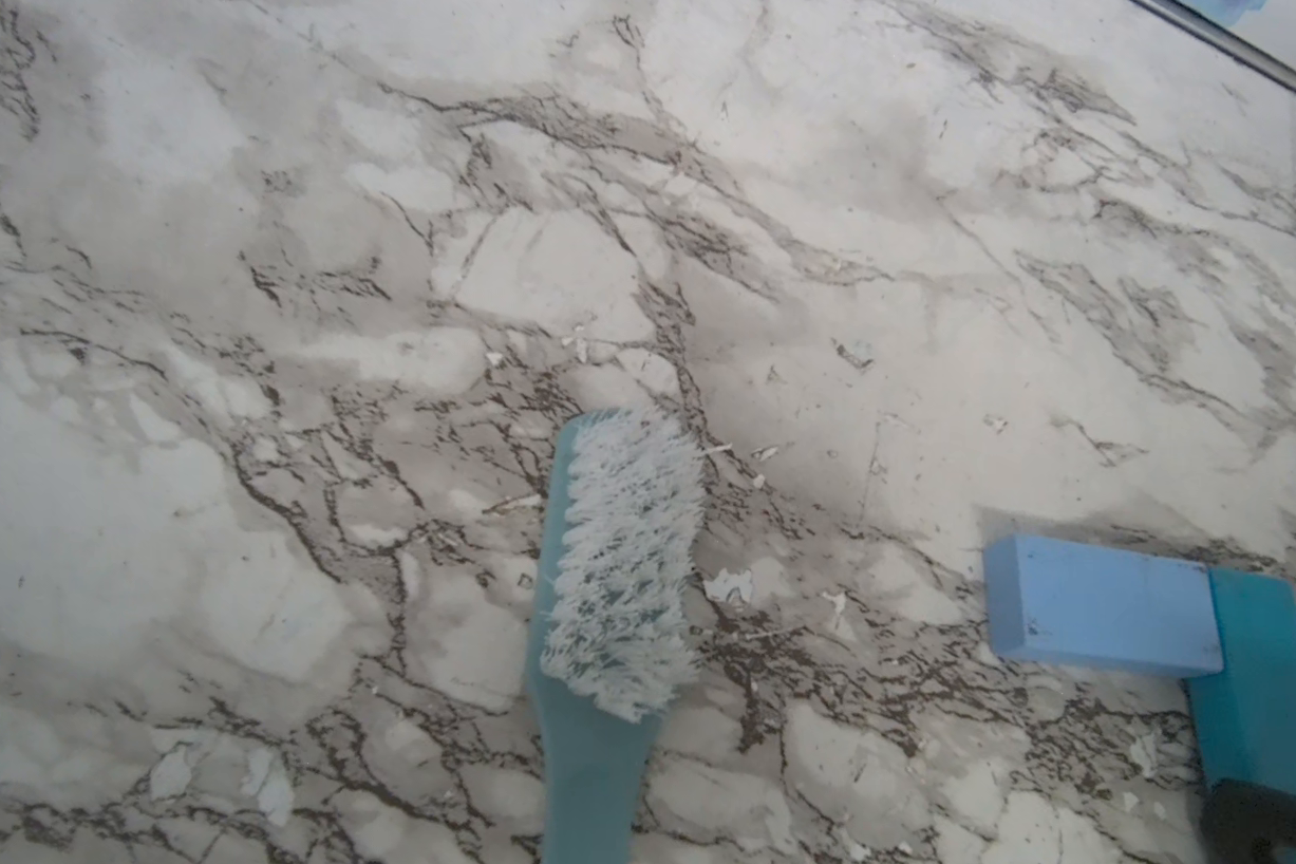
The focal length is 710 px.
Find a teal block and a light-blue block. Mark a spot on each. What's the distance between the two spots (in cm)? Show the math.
Teal block: at (1260, 732), depth ≈ 18.3 cm
Light-blue block: at (1085, 604), depth ≈ 18.8 cm
Offset in the image plane ≈ 5.3 cm
Depth offset = 18.8 - 18.3 = 0.5 cm
Distance = √(offset in the image plane² + depth offset²) = √(5.3² + 0.5²) = 5.3 cm
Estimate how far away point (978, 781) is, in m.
0.180
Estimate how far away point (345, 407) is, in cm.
17.3
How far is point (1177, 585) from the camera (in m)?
0.195
